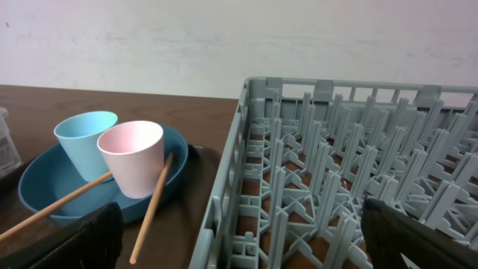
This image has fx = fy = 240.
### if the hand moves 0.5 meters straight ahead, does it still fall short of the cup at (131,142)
no

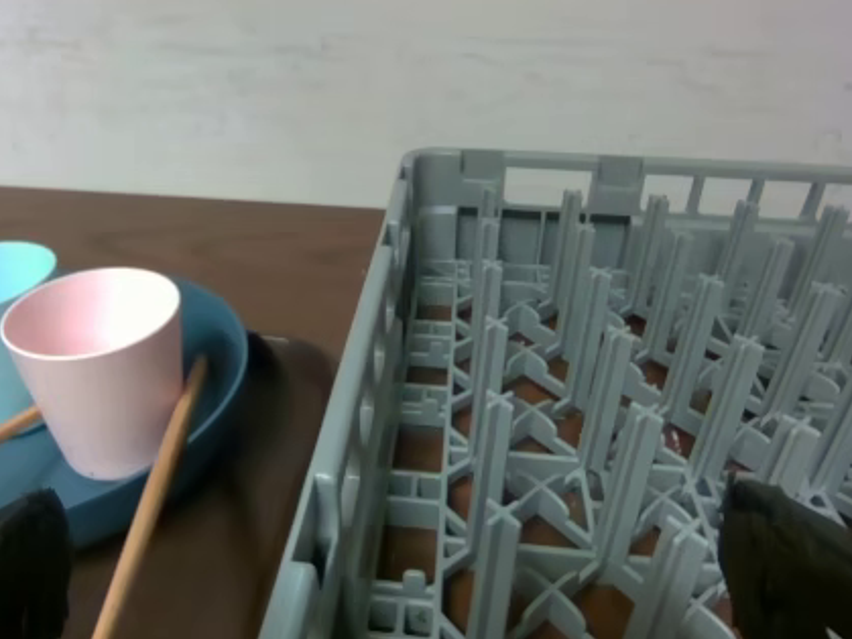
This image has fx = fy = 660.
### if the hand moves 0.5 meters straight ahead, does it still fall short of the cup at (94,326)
no

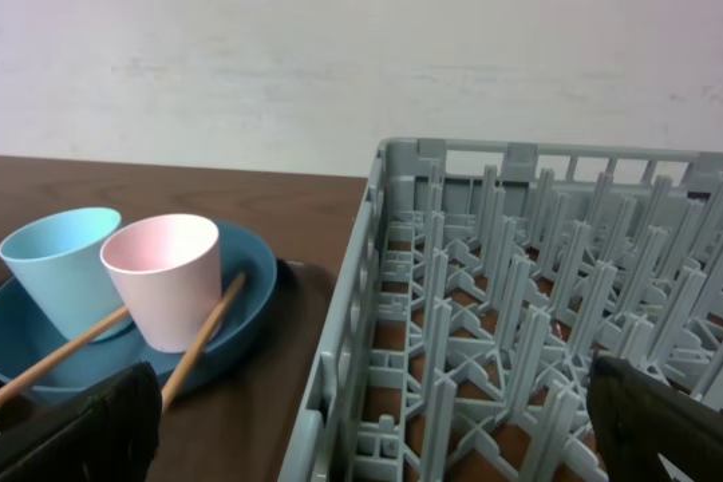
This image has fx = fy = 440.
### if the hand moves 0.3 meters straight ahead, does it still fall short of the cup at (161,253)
no

